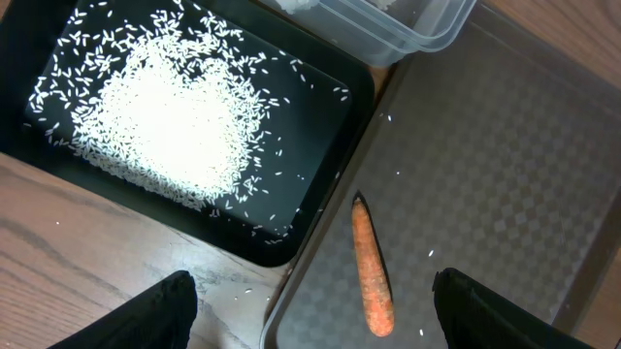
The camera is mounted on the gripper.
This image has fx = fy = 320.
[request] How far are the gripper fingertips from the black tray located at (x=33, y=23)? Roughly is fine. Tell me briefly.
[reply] The black tray located at (x=33, y=23) is 30 cm away.
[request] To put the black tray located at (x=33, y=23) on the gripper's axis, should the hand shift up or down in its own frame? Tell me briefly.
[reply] Go up.
